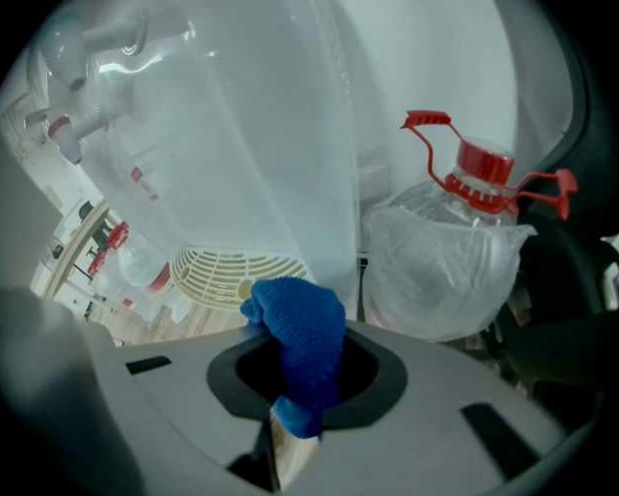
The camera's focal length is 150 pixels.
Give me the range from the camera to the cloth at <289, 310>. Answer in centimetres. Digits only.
7.1

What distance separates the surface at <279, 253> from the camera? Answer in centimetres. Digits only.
13.9

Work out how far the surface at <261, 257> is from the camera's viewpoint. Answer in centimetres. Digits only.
14.1

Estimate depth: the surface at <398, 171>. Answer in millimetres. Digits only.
252

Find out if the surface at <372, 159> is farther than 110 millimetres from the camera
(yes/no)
yes

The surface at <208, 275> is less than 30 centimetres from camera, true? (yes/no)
yes

